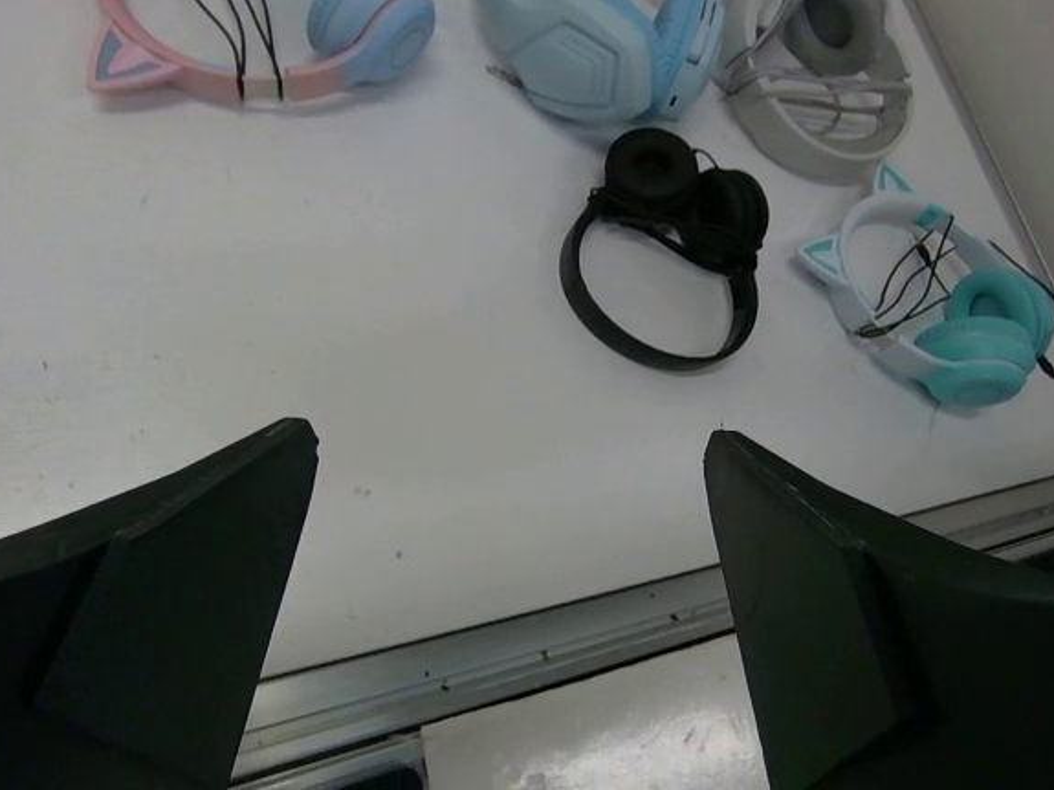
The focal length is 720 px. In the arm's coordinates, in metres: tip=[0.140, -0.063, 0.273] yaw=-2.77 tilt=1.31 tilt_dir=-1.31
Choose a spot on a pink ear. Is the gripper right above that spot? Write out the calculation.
Pink ear: at (121, 65)
Spot straight below the gripper: (329, 574)
Offset right in the picture ~ -0.153 m
Offset up in the picture ~ 0.276 m
Picture right, in the arm's axes = (cos(yaw), sin(yaw)) = (cos(-2.77), sin(-2.77)) = (-0.932, -0.363)
Picture up, in the arm's axes = (-sin(yaw), cos(yaw)) = (0.363, -0.932)
Move = offset right * picture right + offset up * picture up = -0.153 * (-0.932, -0.363) + 0.276 * (0.363, -0.932) = (0.243, -0.202) m
Target = tip + move = (0.140, -0.063) + (0.243, -0.202) = (0.383, -0.265) m
Distance to move = sqrt(0.243**2 + (-0.202)**2) = 0.316 m
Lined up (within 0.02 m)? 0.316 >= 0.02, so no
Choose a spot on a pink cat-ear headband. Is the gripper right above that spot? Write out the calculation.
Pink cat-ear headband: at (371, 30)
Spot straight below the gripper: (329, 574)
Offset right in the picture ~ -0.019 m (as if seen from straight overhead; perspective puts the point's pixel right of the landing spot)
Offset up in the picture ~ 0.318 m
Picture right, in the arm's axes = (cos(yaw), sin(yaw)) = (cos(-2.77), sin(-2.77)) = (-0.932, -0.363)
Picture up, in the arm's axes = (-sin(yaw), cos(yaw)) = (0.363, -0.932)
Move = offset right * picture right + offset up * picture up = -0.019 * (-0.932, -0.363) + 0.318 * (0.363, -0.932) = (0.133, -0.289) m
Target = tip + move = (0.140, -0.063) + (0.133, -0.289) = (0.273, -0.352) m
Distance to move = sqrt(0.133**2 + (-0.289)**2) = 0.318 m
Lined up (within 0.02 m)? 0.318 >= 0.02, so no
